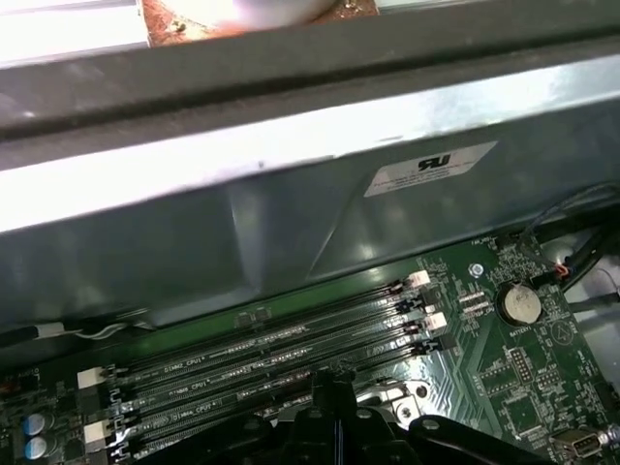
> Looking at this photo, what's the depth of the spot at (206,449)?
About 96 mm.
> What's the spatial distance between the spot at (483,136) and the spot at (345,256)?
About 87 mm.
> closer one? the spot at (118,300) / the spot at (152,27)
The spot at (118,300).
> Tell me which of the spot at (505,209) and the spot at (483,136) sits nearer to the lens.
The spot at (483,136).
